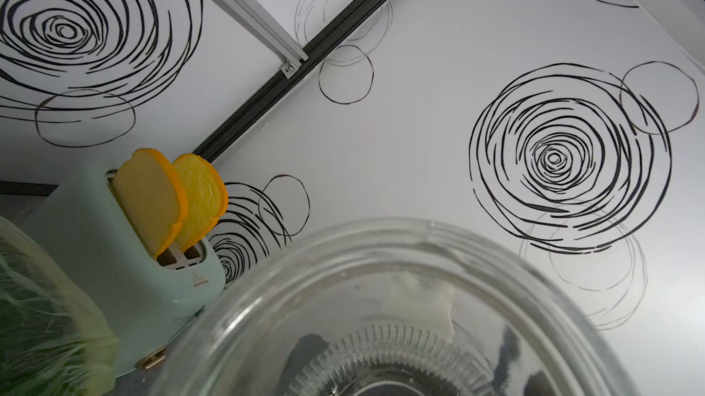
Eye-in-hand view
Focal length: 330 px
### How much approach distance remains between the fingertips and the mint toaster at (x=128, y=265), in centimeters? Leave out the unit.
23.7

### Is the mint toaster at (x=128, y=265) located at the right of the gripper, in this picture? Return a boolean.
false

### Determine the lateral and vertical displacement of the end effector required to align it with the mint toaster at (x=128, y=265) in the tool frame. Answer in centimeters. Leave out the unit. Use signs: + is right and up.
[-30.0, -15.2]

